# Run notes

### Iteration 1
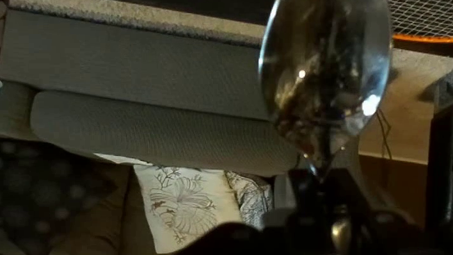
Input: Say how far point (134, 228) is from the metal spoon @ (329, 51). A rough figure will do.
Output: roughly 1.9 meters
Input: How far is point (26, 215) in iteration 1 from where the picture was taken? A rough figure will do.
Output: roughly 1.8 meters
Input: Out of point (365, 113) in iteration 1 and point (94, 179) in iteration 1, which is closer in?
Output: point (365, 113) in iteration 1

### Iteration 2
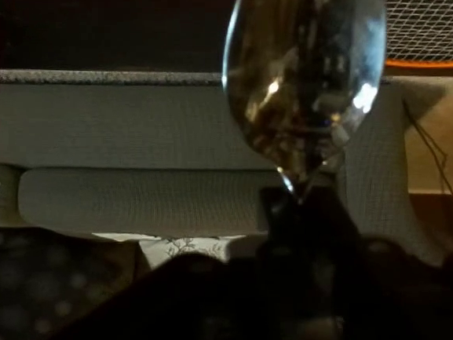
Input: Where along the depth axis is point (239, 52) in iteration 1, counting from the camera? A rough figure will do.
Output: roughly 1.4 meters
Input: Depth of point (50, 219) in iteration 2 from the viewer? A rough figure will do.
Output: roughly 1.5 meters
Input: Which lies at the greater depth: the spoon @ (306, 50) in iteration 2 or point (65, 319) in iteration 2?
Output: point (65, 319) in iteration 2
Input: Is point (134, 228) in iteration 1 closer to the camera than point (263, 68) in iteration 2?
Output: no
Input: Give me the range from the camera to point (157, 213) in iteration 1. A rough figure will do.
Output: roughly 1.7 meters
